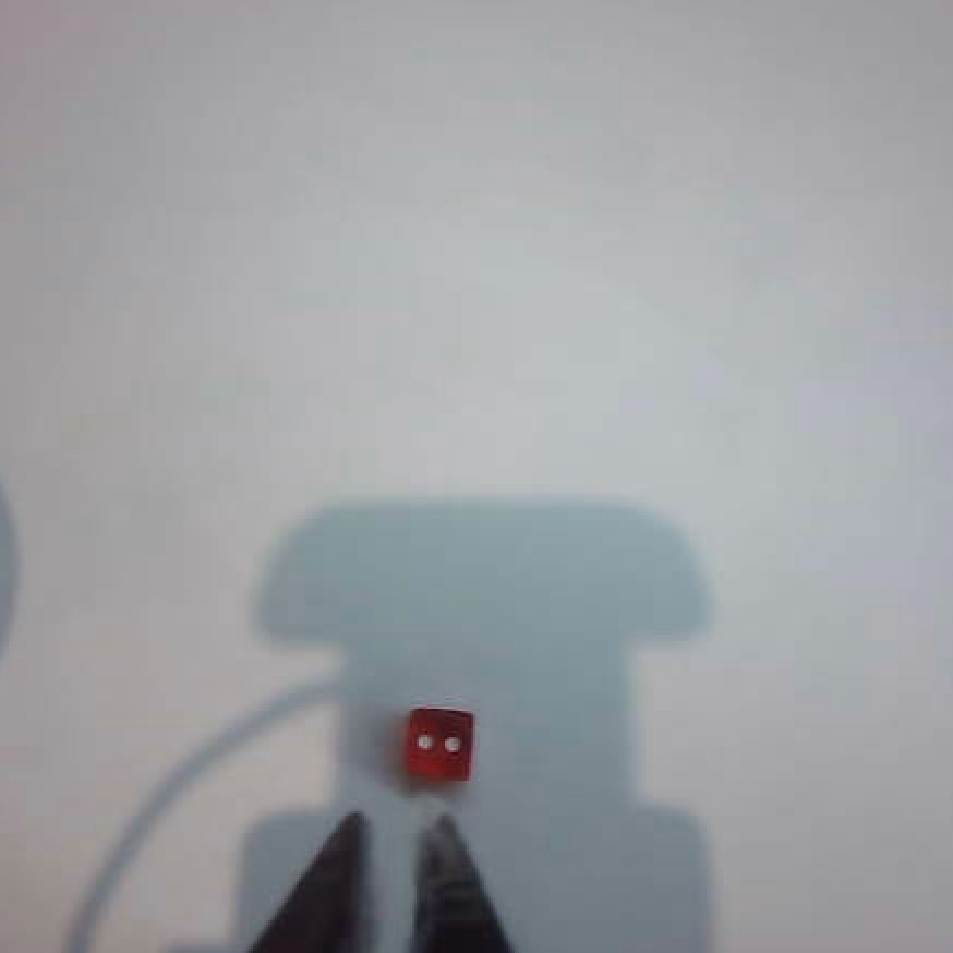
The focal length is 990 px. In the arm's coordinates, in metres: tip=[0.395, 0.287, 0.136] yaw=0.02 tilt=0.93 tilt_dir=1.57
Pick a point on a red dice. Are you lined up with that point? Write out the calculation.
Red dice: at (439, 731)
Where the gripper would land if lowered straight down: (426, 816)
Offset right in the image ≈ 0.001 m
Offset up in the image ≈ 0.014 m
Image right, in the arm's axes = (cos(yaw), sin(yaw)) = (cos(0.02), sin(0.02)) = (1.000, 0.020)
Image up, in the arm's axes = (-sin(yaw), cos(yaw)) = (-0.020, 1.000)
Move = offset right × image right + offset up × image up = 0.001 × (1.000, 0.020) + 0.014 × (-0.020, 1.000) = (0.001, 0.014) m
Goal = tip + move = (0.395, 0.287) + (0.001, 0.014) = (0.396, 0.301) m
Distance to move = √(0.001² + 0.014²) = 0.014 m
Lined up (within 0.02 m)? 0.014 < 0.02, so yes
